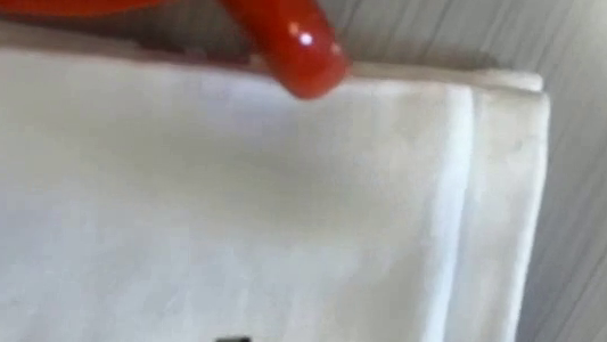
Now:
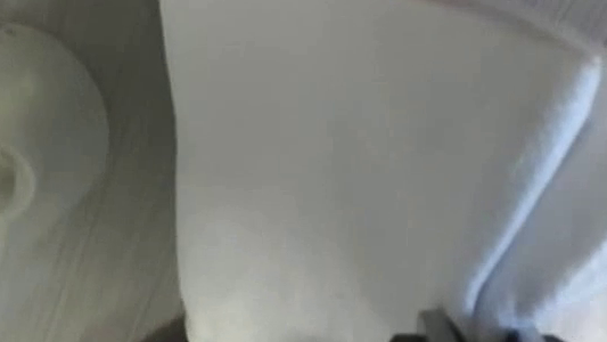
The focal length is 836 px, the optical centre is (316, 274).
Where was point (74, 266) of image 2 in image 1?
out of view
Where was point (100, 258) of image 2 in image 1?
out of view
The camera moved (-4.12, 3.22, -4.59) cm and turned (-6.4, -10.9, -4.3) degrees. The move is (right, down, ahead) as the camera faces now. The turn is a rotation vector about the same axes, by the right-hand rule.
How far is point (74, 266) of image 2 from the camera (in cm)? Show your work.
In image 1: out of view, so can't triangulate
Estimated depth ≈ 32.5 cm
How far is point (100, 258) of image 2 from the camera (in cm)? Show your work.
In image 1: out of view, so can't triangulate
Estimated depth ≈ 32.0 cm
